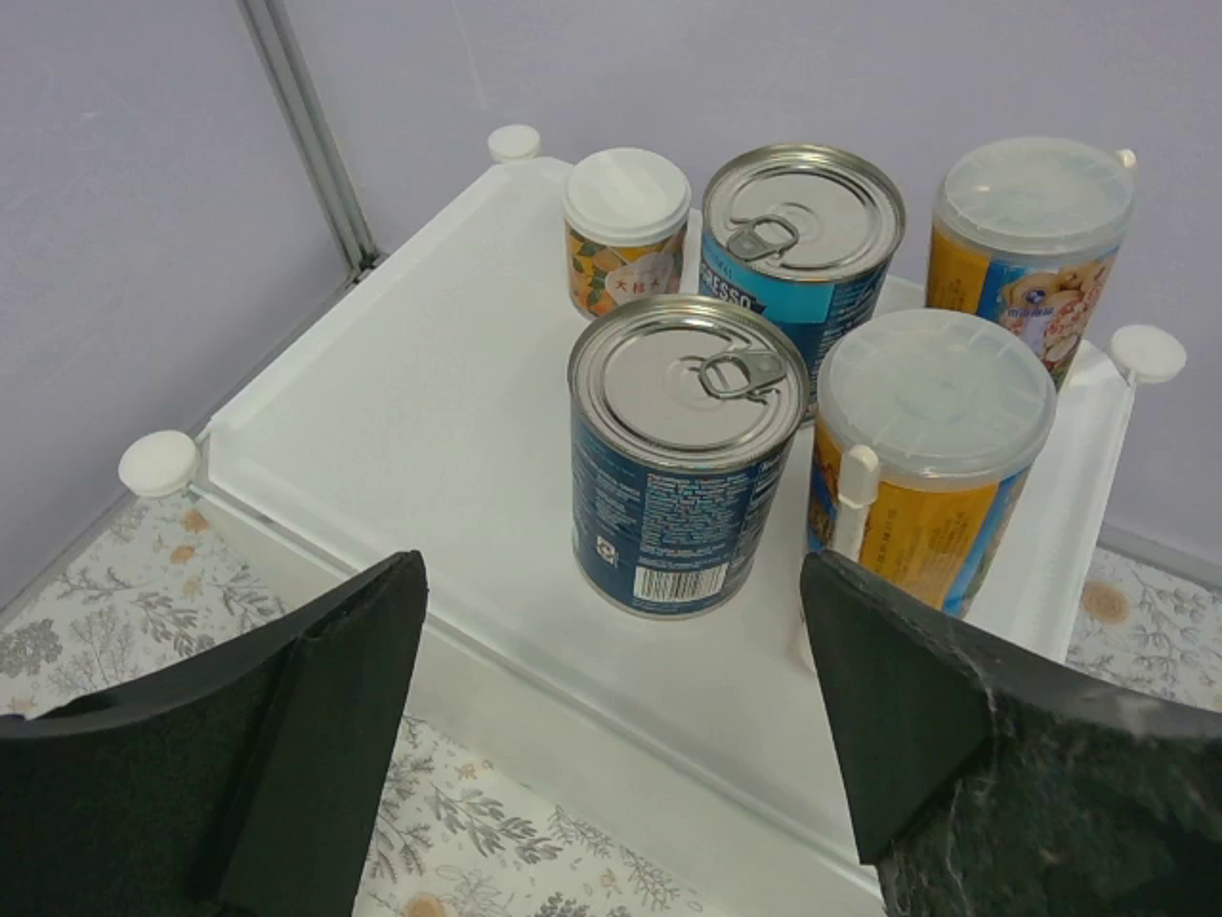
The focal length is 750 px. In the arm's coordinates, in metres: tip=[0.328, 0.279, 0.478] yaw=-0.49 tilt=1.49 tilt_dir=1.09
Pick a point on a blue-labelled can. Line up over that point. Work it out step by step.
Blue-labelled can: pixel (690, 392)
Going straight down, the gripper lands at: (641, 874)
Gap right in the image ≈ 0.023 m
Gap up in the image ≈ 0.106 m
Image right, in the arm's axes = (cos(yaw), sin(yaw)) = (cos(-0.49), sin(-0.49)) = (0.882, -0.471)
Image up, in the arm's axes = (-sin(yaw), cos(yaw)) = (0.471, 0.882)
Move = gap right × image right + gap up × image up = 0.023 × (0.882, -0.471) + 0.106 × (0.471, 0.882) = (0.070, 0.083) m
Goal = tip + move = (0.328, 0.279) + (0.070, 0.083) = (0.398, 0.362) m
Length of the move = √(0.070² + 0.083²) = 0.109 m
Lined up before moving (within 0.02 m)? 0.109 ≥ 0.02, so no
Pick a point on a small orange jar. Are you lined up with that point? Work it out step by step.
Small orange jar: pixel (625, 195)
Going straight down, the gripper lands at: (641, 874)
Gap right in the image ≈ -0.002 m
Gap up in the image ≈ 0.259 m
Image right, in the arm's axes = (cos(yaw), sin(yaw)) = (cos(-0.49), sin(-0.49)) = (0.882, -0.471)
Image up, in the arm's axes = (-sin(yaw), cos(yaw)) = (0.471, 0.882)
Move = gap right × image right + gap up × image up = -0.002 × (0.882, -0.471) + 0.259 × (0.471, 0.882) = (0.120, 0.229) m
Goal = tip + move = (0.328, 0.279) + (0.120, 0.229) = (0.448, 0.508) m
Length of the move = √(0.120² + 0.229²) = 0.259 m
Lined up (within 0.02 m)? 0.259 ≥ 0.02, so no
